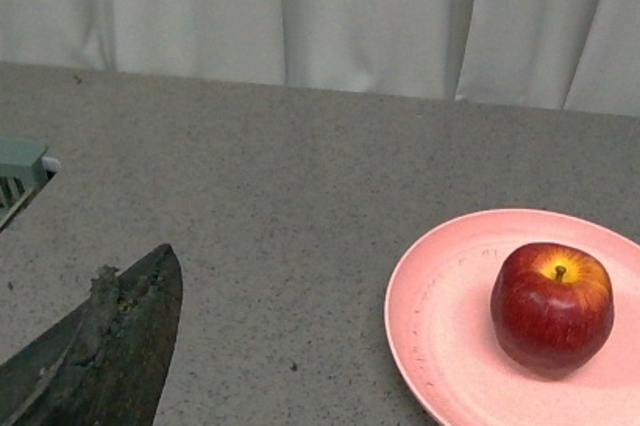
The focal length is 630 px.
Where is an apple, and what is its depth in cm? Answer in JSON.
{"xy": [553, 291], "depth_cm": 37.5}
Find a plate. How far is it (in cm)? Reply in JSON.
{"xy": [632, 415], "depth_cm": 38.6}
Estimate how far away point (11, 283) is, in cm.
46.9
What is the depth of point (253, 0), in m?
0.696
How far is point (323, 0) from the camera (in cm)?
69.9
